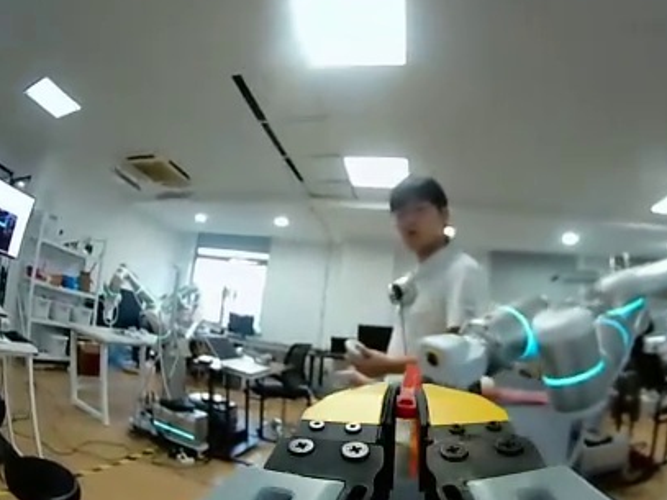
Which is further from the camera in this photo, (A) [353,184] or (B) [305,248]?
(B) [305,248]

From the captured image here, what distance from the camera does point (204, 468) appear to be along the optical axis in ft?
6.53

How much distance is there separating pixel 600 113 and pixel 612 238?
3149 mm

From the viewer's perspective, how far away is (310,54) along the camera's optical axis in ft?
5.92

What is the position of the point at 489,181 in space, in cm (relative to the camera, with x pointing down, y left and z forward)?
(-69.6, -154.4, 318.4)

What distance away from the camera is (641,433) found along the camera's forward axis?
2.07m

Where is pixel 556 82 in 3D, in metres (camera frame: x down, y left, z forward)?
(-1.080, -1.362, 1.681)

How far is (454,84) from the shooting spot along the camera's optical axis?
1957 mm

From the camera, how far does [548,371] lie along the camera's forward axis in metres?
0.43

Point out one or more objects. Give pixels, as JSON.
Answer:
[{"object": "red tape", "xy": [408, 397]}]

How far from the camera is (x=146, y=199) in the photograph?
4.54m

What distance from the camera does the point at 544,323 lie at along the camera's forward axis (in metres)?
0.45

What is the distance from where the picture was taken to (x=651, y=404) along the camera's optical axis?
2495 millimetres

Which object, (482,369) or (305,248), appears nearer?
(482,369)

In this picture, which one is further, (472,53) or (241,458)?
(241,458)

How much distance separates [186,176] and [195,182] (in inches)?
7.65

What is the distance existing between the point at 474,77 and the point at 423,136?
80.2 centimetres

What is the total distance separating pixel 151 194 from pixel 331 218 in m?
2.65
